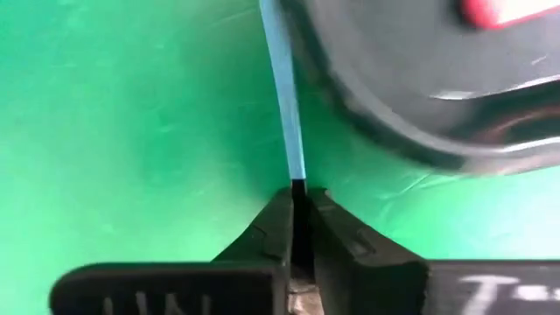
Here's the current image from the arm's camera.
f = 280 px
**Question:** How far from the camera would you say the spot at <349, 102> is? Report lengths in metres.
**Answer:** 0.092 m

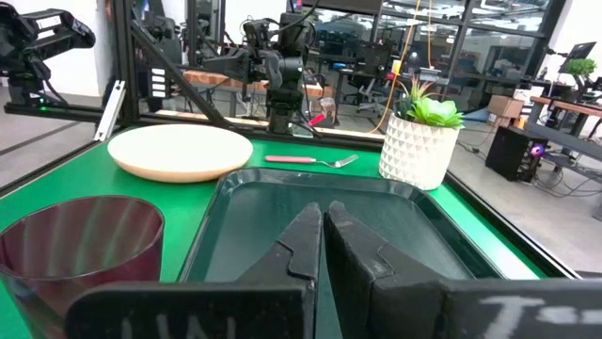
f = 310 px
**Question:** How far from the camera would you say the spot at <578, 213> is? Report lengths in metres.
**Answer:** 2.502 m

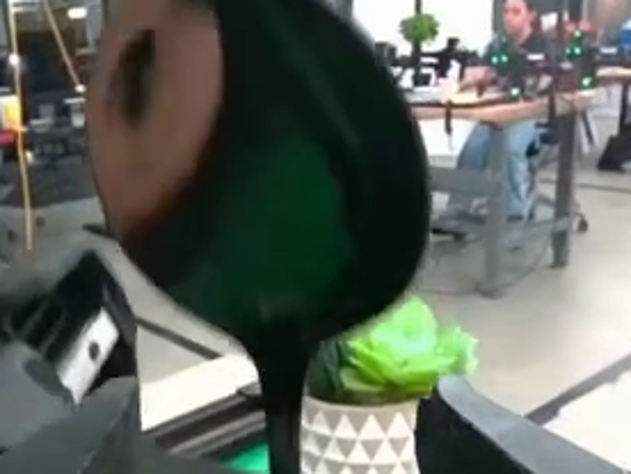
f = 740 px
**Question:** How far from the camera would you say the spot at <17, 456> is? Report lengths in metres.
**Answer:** 0.072 m

